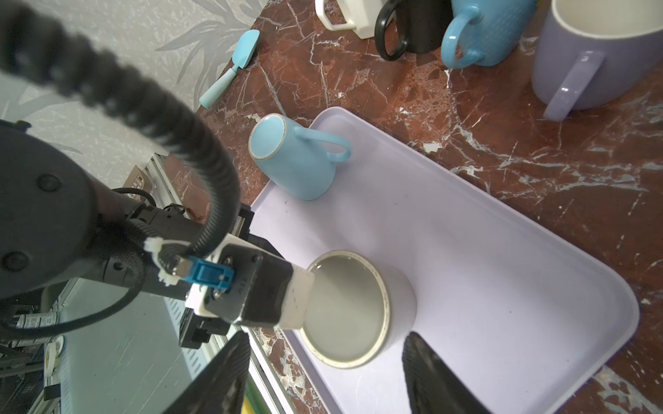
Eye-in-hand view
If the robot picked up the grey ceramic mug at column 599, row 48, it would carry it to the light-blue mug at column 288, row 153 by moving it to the left in the frame.
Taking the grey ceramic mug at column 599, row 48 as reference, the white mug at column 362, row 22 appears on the left side in the photo.
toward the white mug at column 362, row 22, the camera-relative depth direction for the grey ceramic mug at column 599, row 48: farther
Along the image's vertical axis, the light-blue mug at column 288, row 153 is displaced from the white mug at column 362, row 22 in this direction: down.
